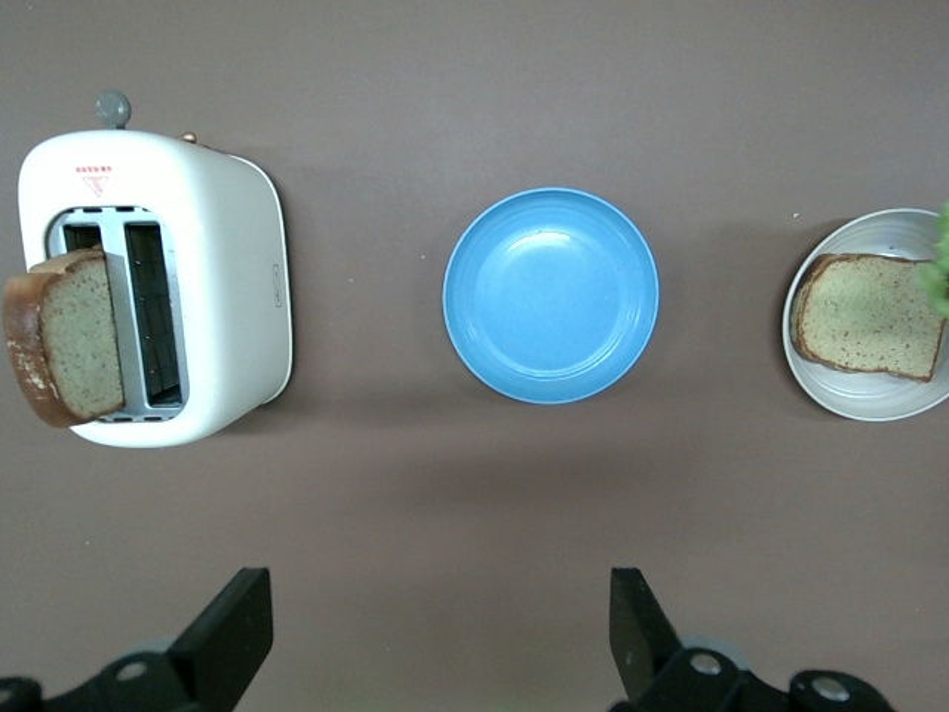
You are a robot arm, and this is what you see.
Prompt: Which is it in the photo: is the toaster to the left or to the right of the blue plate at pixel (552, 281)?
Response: Left

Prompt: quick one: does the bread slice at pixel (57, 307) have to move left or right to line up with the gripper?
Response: Right

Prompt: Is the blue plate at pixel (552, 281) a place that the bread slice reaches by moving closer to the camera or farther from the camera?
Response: Farther

